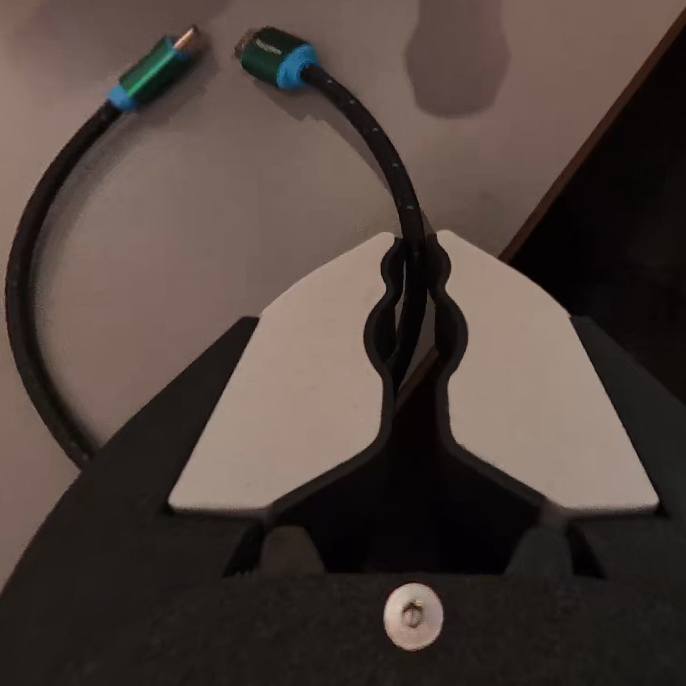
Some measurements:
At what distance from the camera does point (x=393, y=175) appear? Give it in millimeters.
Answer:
152 millimeters.
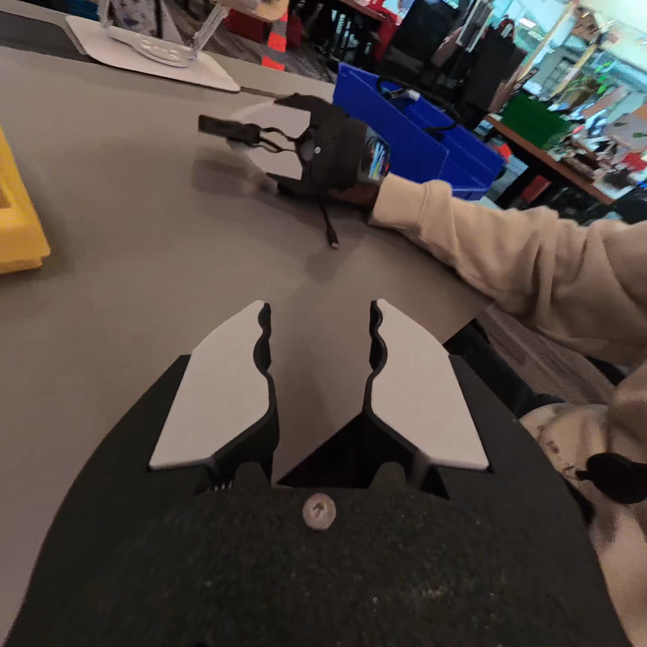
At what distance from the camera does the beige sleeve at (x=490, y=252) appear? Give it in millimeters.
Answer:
353 millimeters.
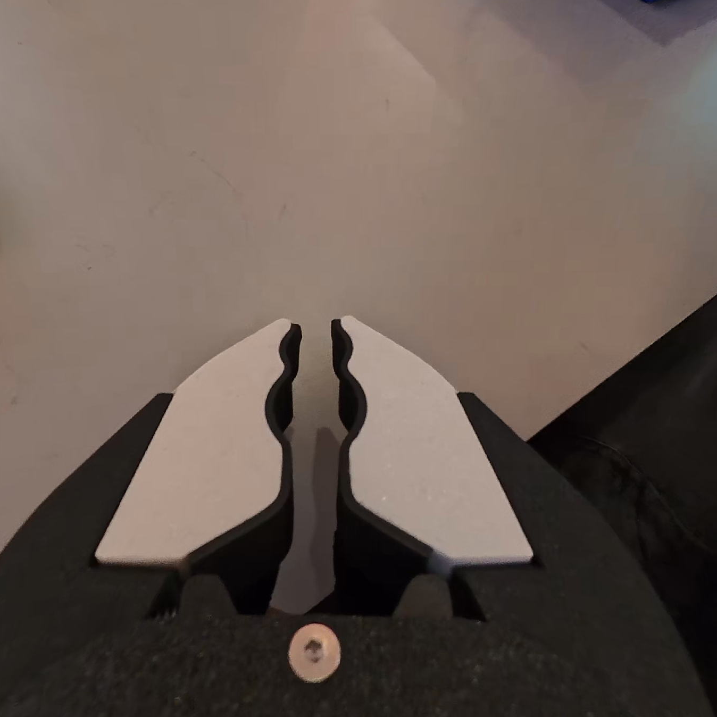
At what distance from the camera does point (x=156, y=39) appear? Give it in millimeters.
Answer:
252 millimeters.
